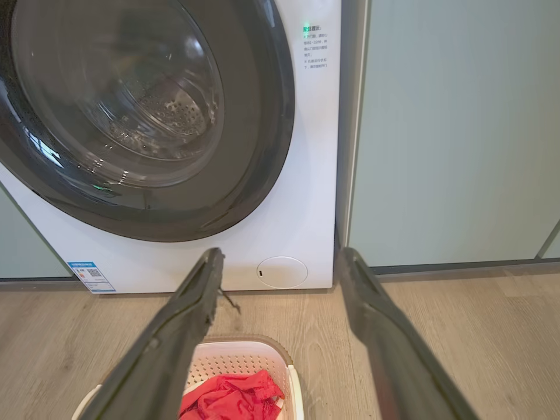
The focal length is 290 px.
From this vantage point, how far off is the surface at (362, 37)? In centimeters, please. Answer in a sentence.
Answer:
The photo places the surface at (362, 37) at a depth of 37.2 centimeters.
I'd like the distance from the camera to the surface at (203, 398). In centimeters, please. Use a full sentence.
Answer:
The distance from the camera to the surface at (203, 398) comes out to 46.9 centimeters.
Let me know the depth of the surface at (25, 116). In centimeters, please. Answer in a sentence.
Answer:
The surface at (25, 116) lies at roughly 42.5 centimeters from the camera.
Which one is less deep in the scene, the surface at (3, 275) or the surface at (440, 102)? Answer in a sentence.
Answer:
Looking at the surface at (3, 275) and the surface at (440, 102), what sits nearer the lens is the surface at (440, 102).
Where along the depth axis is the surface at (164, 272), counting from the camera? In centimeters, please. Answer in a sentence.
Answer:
The surface at (164, 272) lies at roughly 64.7 centimeters from the camera.
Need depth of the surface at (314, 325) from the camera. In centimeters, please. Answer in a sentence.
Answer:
The camera sees the surface at (314, 325) at a depth of 63.2 centimeters.
